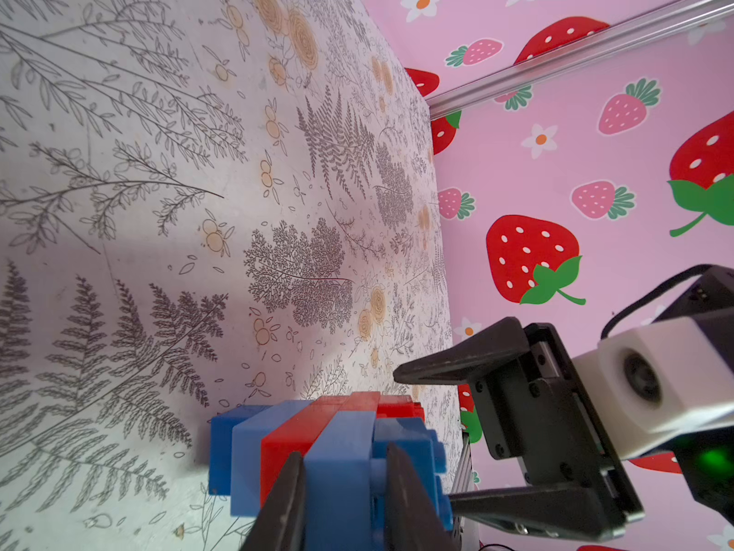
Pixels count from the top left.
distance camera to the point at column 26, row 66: 10.2 centimetres
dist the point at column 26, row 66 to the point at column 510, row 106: 75.6 centimetres
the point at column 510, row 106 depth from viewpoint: 67.5 centimetres
